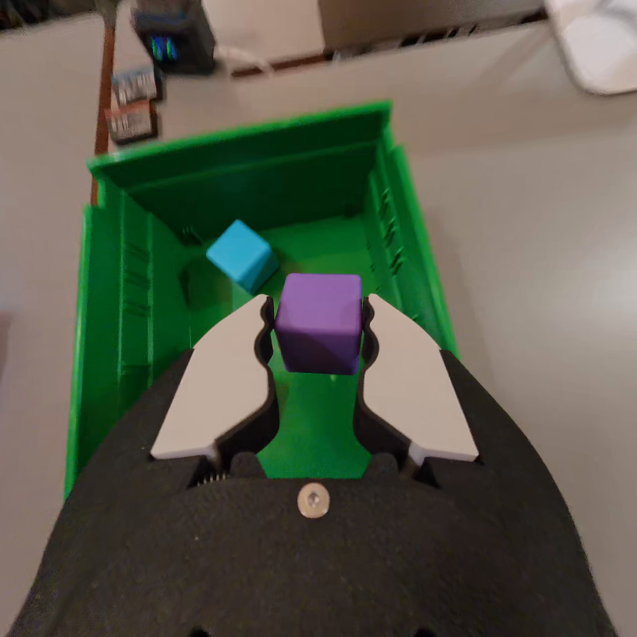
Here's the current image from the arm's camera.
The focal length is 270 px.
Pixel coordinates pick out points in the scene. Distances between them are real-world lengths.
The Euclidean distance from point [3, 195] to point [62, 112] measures 12.9 centimetres.
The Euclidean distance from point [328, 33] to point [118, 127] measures 27.6 centimetres.
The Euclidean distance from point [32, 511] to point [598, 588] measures 46.3 centimetres.
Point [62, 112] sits 34.2 centimetres from the camera.
